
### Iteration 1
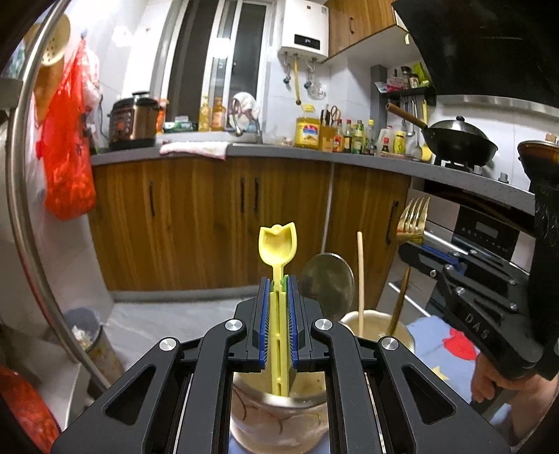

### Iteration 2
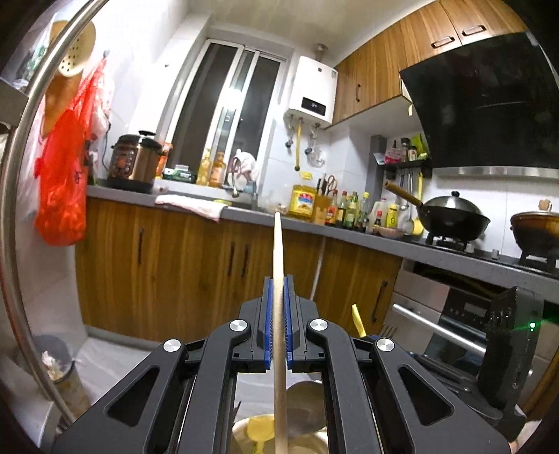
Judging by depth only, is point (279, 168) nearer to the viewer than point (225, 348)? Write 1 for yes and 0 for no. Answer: 0
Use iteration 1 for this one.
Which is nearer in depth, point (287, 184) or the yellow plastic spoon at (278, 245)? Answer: The yellow plastic spoon at (278, 245)
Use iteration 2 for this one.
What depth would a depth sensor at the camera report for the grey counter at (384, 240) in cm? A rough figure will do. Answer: 65 cm
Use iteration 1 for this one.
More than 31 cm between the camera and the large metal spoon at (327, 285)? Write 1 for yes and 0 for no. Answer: 0
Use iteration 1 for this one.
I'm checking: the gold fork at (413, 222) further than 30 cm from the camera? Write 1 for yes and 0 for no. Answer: 0
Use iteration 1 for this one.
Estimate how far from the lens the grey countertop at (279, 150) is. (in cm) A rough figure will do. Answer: 88 cm
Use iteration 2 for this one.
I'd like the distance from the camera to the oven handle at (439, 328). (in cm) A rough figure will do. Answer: 38 cm
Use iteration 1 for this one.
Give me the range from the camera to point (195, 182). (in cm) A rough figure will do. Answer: 83 cm
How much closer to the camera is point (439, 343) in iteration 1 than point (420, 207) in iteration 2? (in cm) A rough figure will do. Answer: 42 cm
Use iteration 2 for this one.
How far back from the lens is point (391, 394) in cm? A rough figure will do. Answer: 4 cm
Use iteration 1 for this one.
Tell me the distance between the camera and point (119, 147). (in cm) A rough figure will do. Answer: 73 cm
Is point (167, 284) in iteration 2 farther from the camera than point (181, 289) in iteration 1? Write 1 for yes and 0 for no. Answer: 0
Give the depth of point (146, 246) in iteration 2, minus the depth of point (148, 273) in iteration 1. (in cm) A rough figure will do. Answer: -13 cm
